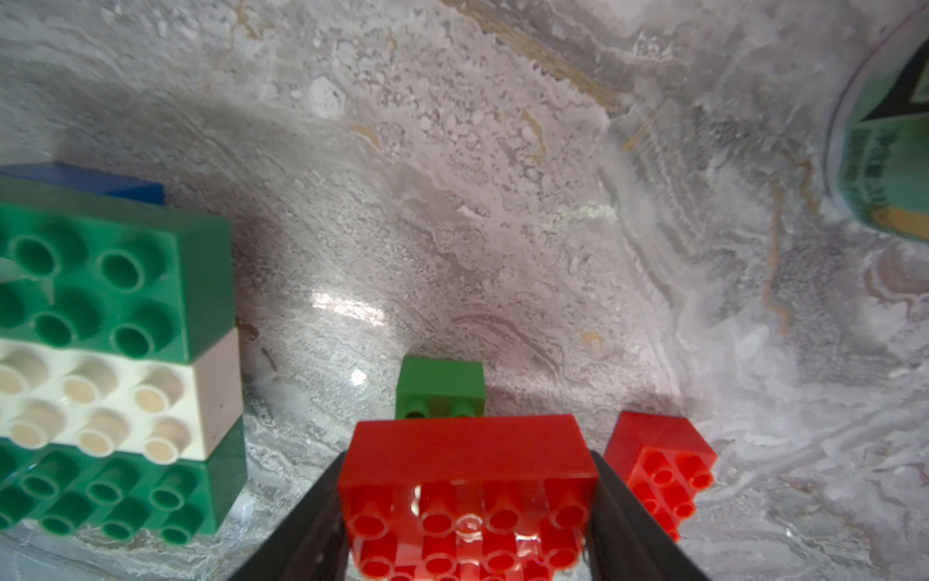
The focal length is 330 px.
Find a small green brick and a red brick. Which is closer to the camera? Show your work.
Small green brick: at (441, 384), depth ≈ 11.7 cm
Red brick: at (467, 483), depth ≈ 7.7 cm
Comparison: 7.7 < 11.7
Closer to the camera: red brick
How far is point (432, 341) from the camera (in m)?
0.13
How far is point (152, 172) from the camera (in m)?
0.10
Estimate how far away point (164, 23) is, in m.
0.09
